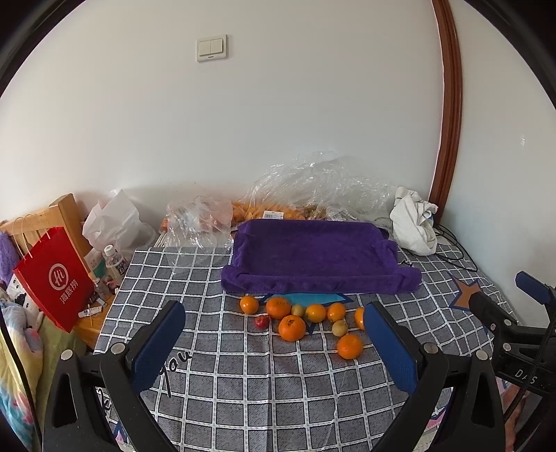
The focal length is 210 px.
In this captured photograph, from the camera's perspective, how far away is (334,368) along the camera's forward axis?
0.866 feet

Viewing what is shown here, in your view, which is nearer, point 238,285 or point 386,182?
point 238,285

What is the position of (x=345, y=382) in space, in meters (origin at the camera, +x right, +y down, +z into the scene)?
(0.101, 0.200, 0.242)

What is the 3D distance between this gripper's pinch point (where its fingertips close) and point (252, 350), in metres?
0.209

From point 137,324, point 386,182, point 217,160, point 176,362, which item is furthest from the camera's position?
point 386,182

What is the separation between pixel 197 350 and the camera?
28.6 cm

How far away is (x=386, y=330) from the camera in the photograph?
0.084m

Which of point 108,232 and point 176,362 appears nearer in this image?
point 176,362

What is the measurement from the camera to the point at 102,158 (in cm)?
53.5

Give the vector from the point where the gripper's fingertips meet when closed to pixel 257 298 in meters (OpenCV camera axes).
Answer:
(-0.032, 0.070, 0.249)

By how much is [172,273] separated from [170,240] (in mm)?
87

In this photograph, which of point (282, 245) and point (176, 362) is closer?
point (176, 362)

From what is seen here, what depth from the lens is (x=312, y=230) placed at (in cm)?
54.2

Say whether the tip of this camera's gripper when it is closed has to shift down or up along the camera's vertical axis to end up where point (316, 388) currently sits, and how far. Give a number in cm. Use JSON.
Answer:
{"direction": "down", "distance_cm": 16.7}

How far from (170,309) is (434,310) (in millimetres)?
452

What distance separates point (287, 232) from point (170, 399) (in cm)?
44.5

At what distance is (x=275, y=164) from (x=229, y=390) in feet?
1.878

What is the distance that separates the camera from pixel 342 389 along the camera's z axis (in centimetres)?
23.4

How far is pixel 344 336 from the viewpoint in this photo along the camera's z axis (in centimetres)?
29.2

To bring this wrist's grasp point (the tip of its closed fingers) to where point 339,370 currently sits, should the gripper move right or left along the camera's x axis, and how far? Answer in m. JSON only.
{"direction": "right", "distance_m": 0.095}

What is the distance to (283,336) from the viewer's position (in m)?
0.303

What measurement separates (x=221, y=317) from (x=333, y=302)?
0.202 m

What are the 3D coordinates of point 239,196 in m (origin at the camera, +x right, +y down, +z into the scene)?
(-0.109, -0.140, 0.649)

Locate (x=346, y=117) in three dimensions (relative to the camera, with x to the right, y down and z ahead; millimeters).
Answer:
(214, -366, 531)

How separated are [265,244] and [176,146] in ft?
1.333

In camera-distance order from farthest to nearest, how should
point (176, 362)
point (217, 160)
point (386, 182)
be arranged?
point (386, 182) → point (217, 160) → point (176, 362)

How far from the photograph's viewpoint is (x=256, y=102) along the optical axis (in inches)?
19.74
